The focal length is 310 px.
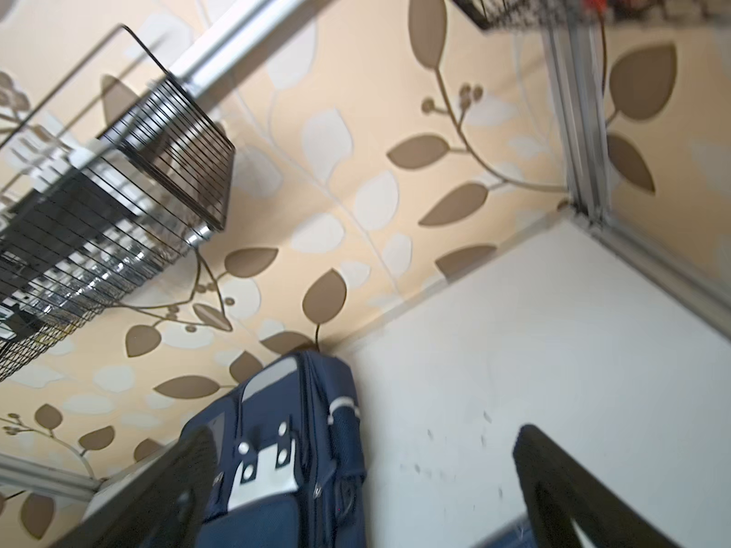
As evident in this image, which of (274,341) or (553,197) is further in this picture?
(274,341)

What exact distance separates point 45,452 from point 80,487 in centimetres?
13.9

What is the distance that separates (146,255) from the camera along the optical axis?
27.1cm

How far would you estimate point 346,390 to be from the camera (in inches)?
17.69

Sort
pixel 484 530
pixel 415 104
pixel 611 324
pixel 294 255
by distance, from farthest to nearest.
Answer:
pixel 294 255 > pixel 415 104 > pixel 611 324 > pixel 484 530

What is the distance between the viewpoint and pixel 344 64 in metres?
0.363

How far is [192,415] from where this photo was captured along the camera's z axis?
0.648 metres

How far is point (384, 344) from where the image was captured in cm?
50.9

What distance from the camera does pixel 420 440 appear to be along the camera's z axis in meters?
0.383

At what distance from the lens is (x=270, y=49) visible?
336 mm

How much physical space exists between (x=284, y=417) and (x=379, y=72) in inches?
18.03

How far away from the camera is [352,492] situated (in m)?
0.367

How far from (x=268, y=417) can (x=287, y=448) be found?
0.223ft

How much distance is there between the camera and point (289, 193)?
0.432m

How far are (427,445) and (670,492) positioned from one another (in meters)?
0.209

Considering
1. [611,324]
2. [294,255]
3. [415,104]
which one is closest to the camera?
[611,324]

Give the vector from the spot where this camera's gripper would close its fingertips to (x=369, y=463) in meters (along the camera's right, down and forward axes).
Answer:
(0.006, 0.180, 0.306)

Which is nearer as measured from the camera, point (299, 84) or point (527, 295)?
point (299, 84)

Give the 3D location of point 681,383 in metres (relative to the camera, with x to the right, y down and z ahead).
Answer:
(0.286, 0.093, 0.286)

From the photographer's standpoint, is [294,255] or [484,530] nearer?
[484,530]

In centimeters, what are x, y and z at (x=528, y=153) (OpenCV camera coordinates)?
(23.6, -16.4, 45.2)

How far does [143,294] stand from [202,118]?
280 mm

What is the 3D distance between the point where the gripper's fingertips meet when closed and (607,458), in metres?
0.305

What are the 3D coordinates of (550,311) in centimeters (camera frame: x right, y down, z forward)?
(23.1, 4.4, 39.0)

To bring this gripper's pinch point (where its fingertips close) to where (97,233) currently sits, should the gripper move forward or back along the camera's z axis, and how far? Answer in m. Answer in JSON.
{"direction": "forward", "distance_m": 0.161}

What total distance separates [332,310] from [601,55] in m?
0.472

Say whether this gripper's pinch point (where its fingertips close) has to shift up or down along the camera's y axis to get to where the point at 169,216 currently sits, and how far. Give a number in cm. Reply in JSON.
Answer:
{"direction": "up", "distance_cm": 9.8}
